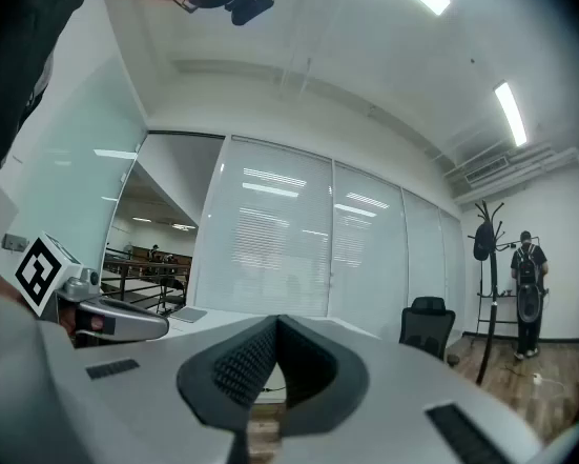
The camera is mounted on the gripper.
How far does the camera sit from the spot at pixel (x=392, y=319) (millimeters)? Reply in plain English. The distance between the lens and the spot at pixel (x=392, y=319) is 1419 millimeters.
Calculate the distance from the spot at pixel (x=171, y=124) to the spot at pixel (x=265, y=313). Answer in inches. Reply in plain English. The 3D distance between the spot at pixel (x=171, y=124) and the spot at pixel (x=265, y=313) comes to 79.8 inches.
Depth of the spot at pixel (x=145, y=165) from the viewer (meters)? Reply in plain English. The spot at pixel (x=145, y=165) has a depth from the camera of 1.490 meters.
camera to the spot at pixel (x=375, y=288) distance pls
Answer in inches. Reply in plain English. Measured from the camera, the spot at pixel (x=375, y=288) is 56.3 inches away.
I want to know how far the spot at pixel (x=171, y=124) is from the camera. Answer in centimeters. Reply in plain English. From the lens, the spot at pixel (x=171, y=124) is about 121.6 centimeters away.
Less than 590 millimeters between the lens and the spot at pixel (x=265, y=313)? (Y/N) N
